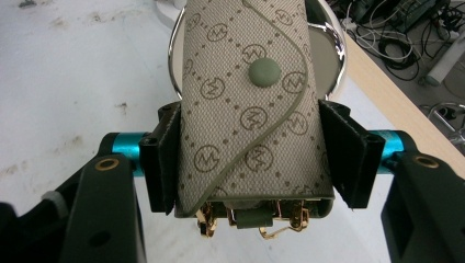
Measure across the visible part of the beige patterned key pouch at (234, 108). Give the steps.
Actual size ≈ 5.4 cm
Edges: (182, 108), (317, 108)
Size in pixels = 317 − 182 = 135 px
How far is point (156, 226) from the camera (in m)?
0.194
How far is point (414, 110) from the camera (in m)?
0.314
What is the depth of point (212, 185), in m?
0.084
